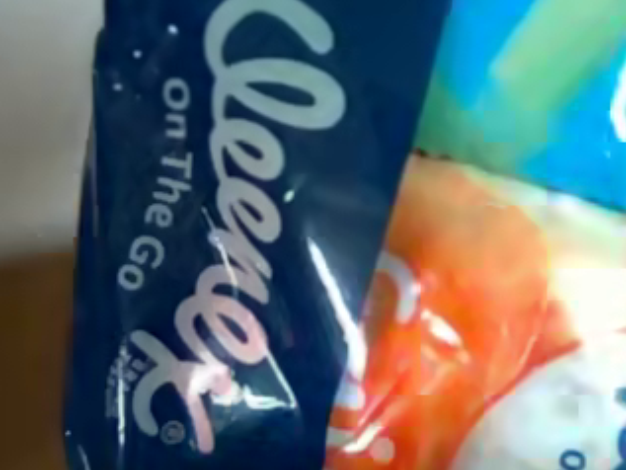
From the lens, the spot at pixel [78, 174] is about 52.2 cm away.
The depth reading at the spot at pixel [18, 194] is 54.2 cm.
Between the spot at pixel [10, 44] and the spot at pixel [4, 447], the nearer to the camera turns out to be the spot at pixel [10, 44].
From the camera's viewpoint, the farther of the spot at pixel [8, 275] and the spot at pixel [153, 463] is the spot at pixel [8, 275].
